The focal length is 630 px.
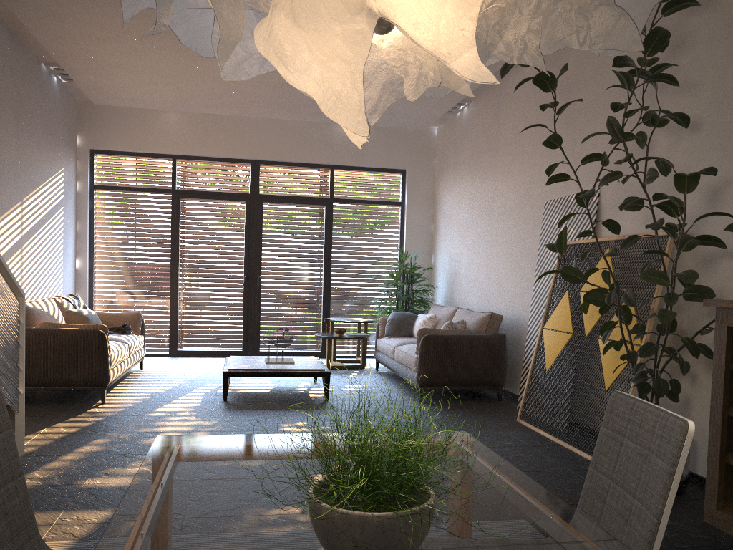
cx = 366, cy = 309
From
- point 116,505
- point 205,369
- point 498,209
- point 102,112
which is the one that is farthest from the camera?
point 102,112

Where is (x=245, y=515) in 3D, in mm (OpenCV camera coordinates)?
(-254, 430, 1328)

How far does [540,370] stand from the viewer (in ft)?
17.9

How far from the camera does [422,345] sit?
6336mm

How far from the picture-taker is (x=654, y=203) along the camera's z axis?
14.7 feet

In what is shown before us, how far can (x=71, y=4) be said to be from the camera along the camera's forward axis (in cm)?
528

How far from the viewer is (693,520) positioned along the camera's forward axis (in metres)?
3.33

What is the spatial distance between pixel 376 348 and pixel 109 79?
4.57 meters

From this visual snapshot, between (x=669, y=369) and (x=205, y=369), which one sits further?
(x=205, y=369)

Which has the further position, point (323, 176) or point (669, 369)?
point (323, 176)

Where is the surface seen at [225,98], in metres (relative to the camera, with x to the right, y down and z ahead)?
(-1.77, -2.65, 7.94)

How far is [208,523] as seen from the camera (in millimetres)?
1276

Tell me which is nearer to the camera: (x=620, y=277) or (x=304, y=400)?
(x=620, y=277)

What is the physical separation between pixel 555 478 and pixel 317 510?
10.6 feet

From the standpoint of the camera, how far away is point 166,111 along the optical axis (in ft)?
29.3

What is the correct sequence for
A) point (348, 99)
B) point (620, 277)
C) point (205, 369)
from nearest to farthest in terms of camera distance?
point (348, 99)
point (620, 277)
point (205, 369)

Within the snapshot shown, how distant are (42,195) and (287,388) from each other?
3.62 m

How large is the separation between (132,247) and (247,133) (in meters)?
2.32

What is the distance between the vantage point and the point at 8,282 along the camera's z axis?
379 cm

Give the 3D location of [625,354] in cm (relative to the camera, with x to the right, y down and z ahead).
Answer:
(166, 28, 406)

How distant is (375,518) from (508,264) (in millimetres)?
6119

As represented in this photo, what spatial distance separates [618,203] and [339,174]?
5.39m

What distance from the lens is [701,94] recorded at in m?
4.02
